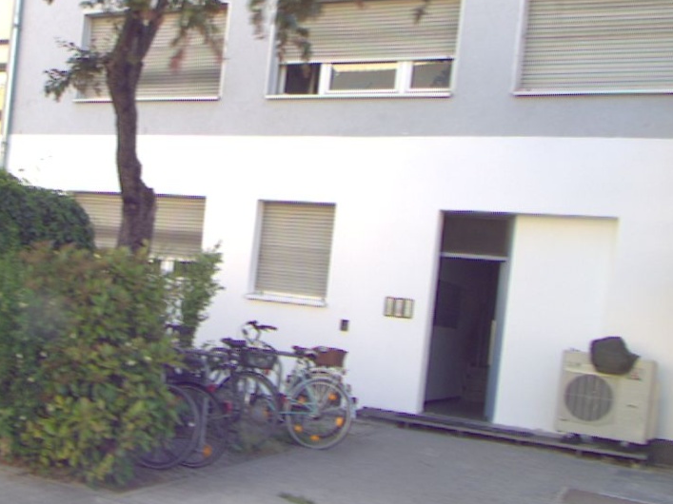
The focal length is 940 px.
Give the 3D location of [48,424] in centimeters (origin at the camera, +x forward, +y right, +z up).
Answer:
(638, -204, -117)

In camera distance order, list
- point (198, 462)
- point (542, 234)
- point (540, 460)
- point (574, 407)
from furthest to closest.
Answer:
1. point (542, 234)
2. point (574, 407)
3. point (540, 460)
4. point (198, 462)

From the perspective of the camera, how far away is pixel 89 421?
6.14 meters

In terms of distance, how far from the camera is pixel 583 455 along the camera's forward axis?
1170 centimetres

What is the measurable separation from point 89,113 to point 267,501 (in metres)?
9.79

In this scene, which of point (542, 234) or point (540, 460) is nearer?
point (540, 460)

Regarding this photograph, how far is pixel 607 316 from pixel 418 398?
8.28 feet

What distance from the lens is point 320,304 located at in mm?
13412

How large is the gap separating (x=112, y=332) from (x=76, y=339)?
27 centimetres

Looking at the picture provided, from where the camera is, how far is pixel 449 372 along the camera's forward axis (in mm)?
16077

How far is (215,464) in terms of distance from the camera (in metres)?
7.69

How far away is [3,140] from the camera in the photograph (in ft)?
51.0

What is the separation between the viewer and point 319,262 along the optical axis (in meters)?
13.8

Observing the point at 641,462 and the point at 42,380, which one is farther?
the point at 641,462

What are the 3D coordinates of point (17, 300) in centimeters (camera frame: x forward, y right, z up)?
(660, -233, -33)

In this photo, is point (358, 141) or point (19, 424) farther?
point (358, 141)

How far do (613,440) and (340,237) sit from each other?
432 centimetres

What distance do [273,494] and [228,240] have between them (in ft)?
24.1

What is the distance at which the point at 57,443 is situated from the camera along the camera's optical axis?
633cm

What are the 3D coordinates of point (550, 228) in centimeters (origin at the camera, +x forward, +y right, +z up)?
(1282, 265, 26)

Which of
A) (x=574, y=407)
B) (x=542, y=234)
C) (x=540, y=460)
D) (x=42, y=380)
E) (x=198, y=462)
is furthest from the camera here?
(x=542, y=234)

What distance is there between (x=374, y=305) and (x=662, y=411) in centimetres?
370

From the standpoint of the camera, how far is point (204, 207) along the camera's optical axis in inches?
568
